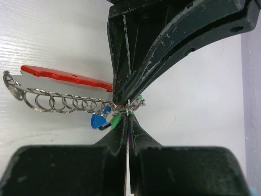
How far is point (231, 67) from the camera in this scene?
519 millimetres

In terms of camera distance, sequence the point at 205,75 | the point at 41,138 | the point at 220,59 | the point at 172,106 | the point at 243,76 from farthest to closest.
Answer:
the point at 243,76, the point at 220,59, the point at 205,75, the point at 172,106, the point at 41,138

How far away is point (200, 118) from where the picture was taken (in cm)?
39.6

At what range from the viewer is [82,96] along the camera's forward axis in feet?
0.738

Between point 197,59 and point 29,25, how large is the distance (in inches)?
14.19

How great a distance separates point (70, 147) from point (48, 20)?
0.219 m

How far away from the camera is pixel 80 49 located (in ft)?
0.733

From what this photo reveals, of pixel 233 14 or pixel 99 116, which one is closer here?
pixel 233 14

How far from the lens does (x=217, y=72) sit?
0.463m

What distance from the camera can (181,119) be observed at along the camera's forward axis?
1.151 feet

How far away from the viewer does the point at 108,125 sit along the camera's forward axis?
23.6cm

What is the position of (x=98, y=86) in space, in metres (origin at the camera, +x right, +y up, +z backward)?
(-0.044, 0.017, -0.224)

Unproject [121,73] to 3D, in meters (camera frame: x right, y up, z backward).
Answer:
(-0.008, 0.022, -0.144)

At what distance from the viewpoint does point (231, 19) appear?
8.8 centimetres

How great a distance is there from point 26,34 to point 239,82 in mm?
625

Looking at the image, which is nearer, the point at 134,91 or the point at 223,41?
the point at 134,91

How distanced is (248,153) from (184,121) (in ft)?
1.286

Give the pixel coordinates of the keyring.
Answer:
(61, 102)
